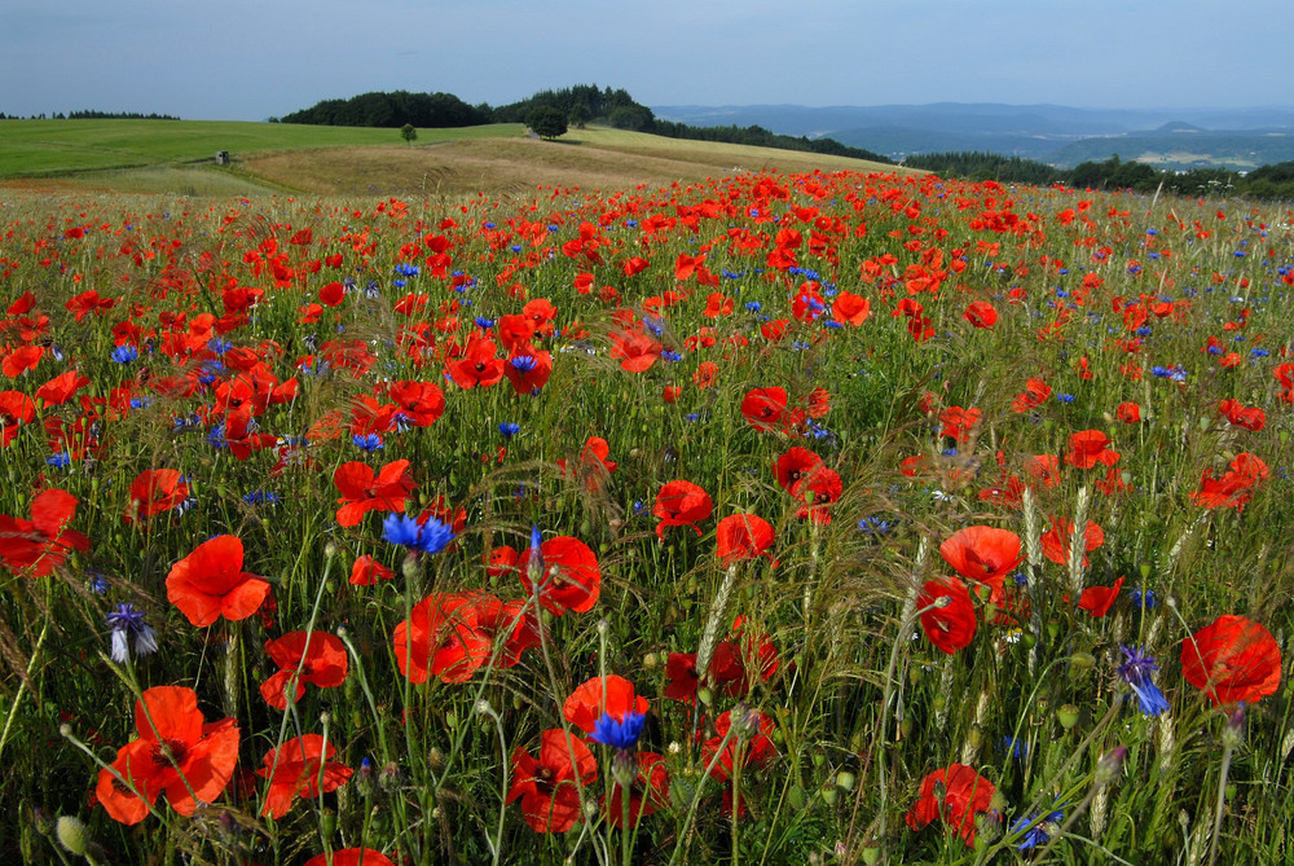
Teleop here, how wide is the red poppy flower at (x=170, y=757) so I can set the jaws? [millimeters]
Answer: 80 millimeters
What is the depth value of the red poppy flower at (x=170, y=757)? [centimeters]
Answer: 48.3 centimeters
